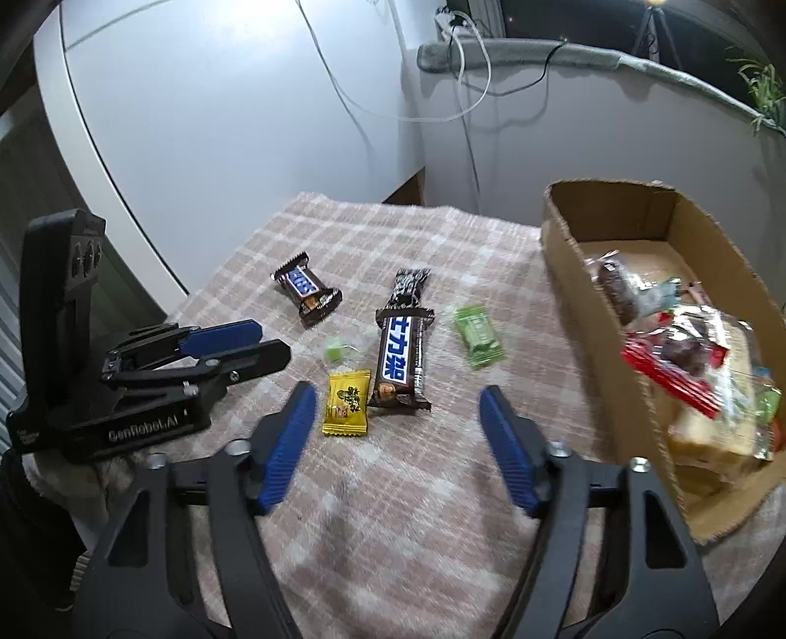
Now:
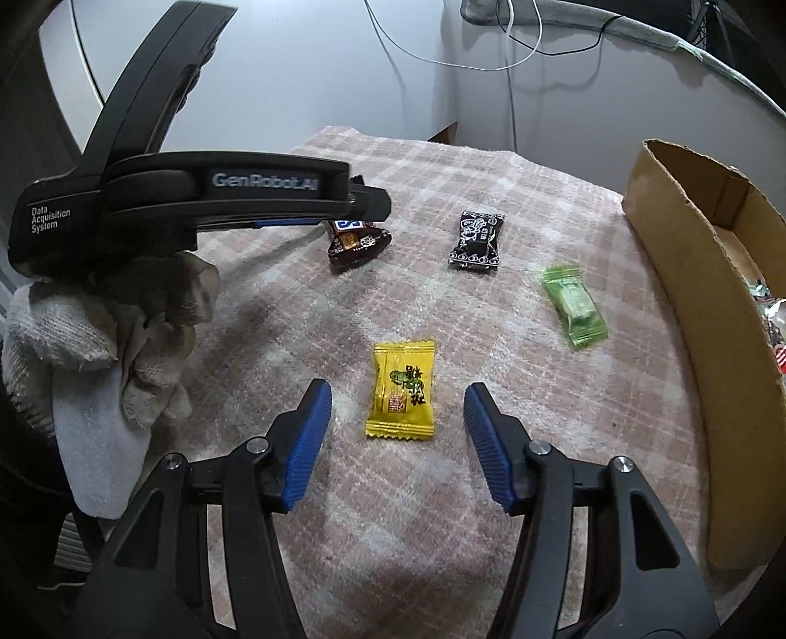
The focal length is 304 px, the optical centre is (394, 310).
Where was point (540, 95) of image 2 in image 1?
[496, 133]
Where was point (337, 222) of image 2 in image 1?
[300, 291]
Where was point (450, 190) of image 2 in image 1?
[392, 250]
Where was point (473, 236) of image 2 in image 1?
[401, 291]
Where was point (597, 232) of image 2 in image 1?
[511, 271]
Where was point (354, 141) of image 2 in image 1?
[323, 208]
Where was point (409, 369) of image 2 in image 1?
[350, 389]
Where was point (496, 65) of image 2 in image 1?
[451, 112]
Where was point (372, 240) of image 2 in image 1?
[328, 298]
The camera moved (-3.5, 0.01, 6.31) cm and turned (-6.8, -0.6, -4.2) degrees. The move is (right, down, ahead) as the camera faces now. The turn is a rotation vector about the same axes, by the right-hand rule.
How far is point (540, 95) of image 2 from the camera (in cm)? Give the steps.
Match in image 1: (496, 133)
Lens distortion: too large to triangulate
Estimated depth ~ 43.6 cm
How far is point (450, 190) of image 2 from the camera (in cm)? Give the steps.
Match in image 1: (392, 250)
Lens distortion: too large to triangulate
Estimated depth ~ 20.9 cm
